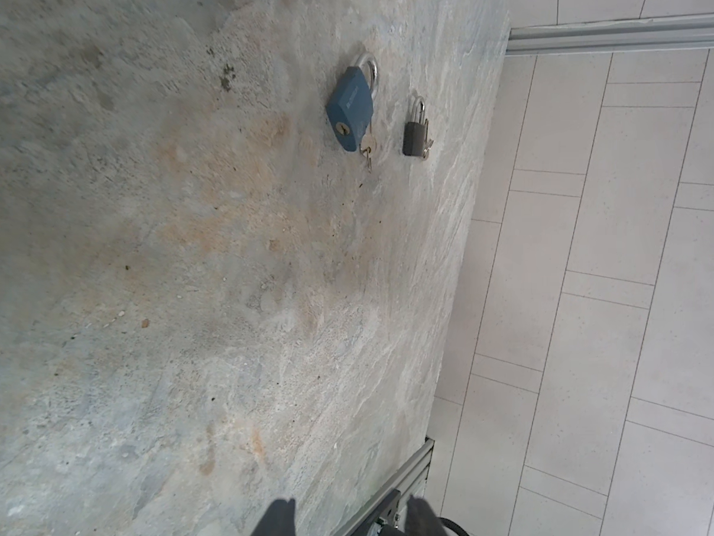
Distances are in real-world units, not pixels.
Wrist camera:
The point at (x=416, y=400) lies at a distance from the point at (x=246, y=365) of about 0.43 metres.
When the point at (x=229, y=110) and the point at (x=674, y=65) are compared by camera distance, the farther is the point at (x=674, y=65).
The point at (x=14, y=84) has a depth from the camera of 0.12 metres.
